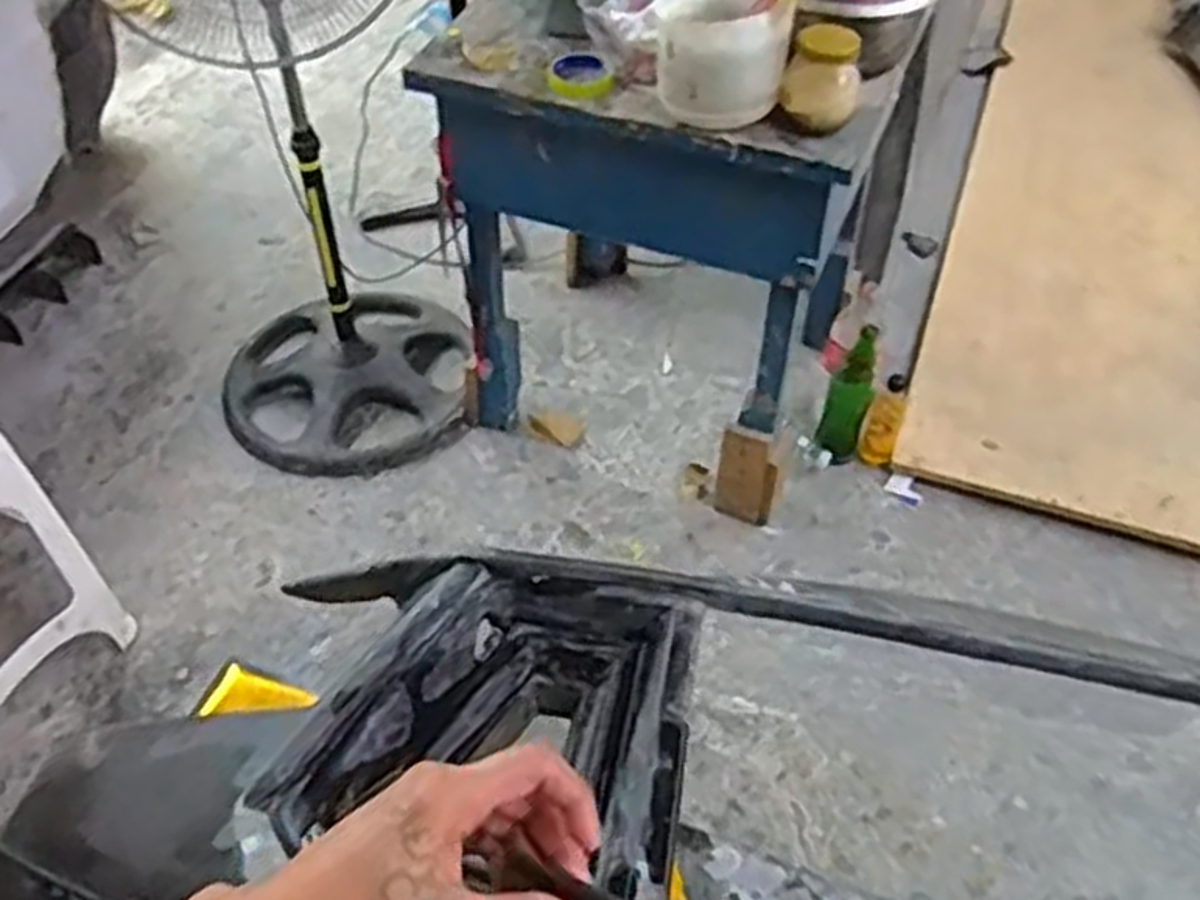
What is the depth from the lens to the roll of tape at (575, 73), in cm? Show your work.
Edges: (545, 76), (614, 76)
True span across the view ≈ 9.0 cm
Apparent span = 614 - 545 = 69 px
Focal length ≈ 1110 px
Distance = focal length · true span / apparent span = 1110 · 9.0 / 69 = 144.8 cm
